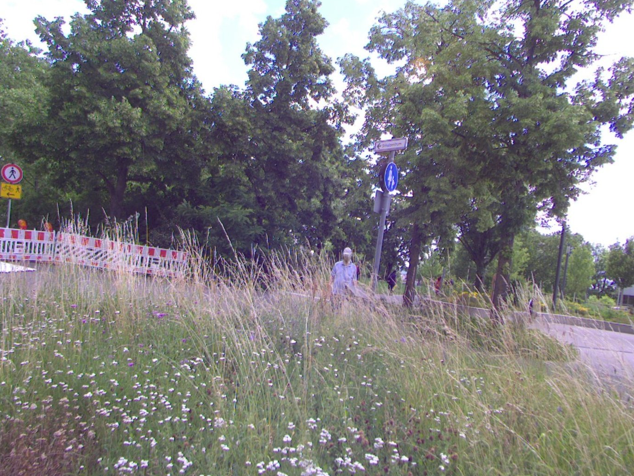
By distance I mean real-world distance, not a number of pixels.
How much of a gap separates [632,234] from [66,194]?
34787 millimetres

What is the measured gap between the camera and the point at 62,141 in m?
16.2

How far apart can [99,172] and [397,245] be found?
3917 centimetres

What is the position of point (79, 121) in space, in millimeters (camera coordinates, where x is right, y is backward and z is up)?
(-8149, -15827, 3834)

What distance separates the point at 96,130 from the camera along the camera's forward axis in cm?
1579

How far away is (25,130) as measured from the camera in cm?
1579

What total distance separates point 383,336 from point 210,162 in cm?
1561

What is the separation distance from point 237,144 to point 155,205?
193 inches

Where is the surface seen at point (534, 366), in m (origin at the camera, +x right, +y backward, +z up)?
(2.25, -4.68, -1.28)

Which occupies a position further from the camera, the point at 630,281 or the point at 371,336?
the point at 630,281

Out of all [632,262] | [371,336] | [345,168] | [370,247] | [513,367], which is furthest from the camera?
[370,247]

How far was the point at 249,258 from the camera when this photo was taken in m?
17.6

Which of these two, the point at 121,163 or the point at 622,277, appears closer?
the point at 121,163

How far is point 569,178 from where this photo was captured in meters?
12.9

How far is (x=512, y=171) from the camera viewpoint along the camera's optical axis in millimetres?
11522

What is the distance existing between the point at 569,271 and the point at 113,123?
1667 inches

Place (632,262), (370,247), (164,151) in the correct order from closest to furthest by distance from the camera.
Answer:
(164,151)
(632,262)
(370,247)

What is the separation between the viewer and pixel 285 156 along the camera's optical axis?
18.2 meters

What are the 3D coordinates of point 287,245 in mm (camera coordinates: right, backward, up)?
(-1429, -21981, -363)

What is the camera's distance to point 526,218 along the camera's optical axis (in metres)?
11.5

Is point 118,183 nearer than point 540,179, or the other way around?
point 540,179

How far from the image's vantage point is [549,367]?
166 inches

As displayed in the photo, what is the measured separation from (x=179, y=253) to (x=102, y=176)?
505 cm
